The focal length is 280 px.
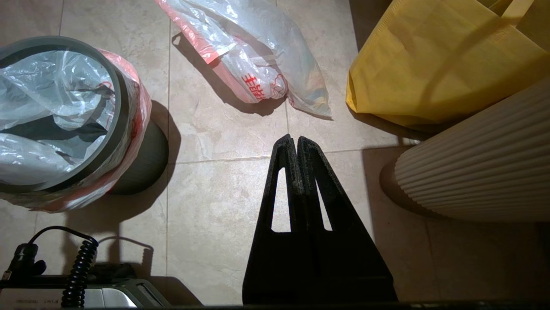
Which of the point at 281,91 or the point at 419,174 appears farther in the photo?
the point at 281,91

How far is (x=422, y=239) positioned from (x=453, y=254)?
0.076 meters

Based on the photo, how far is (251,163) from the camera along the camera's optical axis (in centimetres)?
69.1

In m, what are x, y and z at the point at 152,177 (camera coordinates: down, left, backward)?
(0.052, 0.280, -0.642)

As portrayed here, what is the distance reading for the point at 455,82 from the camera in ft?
1.494

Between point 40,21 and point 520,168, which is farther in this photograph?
point 40,21

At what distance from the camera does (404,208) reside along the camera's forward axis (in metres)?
0.662

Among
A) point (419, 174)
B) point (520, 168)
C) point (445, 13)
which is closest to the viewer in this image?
point (520, 168)

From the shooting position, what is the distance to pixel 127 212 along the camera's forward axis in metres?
0.661

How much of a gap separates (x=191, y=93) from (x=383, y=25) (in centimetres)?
46.5

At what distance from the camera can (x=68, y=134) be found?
476mm

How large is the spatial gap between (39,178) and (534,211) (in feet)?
2.293

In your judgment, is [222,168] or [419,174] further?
[222,168]

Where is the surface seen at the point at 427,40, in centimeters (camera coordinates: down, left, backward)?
(-18.4, -24.9, -44.6)

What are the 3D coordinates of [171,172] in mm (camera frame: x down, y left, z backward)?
(43, 252, -683)

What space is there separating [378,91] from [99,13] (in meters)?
0.746

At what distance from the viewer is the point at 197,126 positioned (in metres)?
0.700

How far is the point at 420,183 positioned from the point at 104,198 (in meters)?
0.694

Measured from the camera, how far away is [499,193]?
36.4cm

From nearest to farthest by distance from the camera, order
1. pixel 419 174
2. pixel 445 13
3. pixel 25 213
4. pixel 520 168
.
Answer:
pixel 520 168
pixel 445 13
pixel 419 174
pixel 25 213

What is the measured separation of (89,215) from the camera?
2.158 feet

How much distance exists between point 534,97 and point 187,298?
687 mm

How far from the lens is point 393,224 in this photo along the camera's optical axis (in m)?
0.653
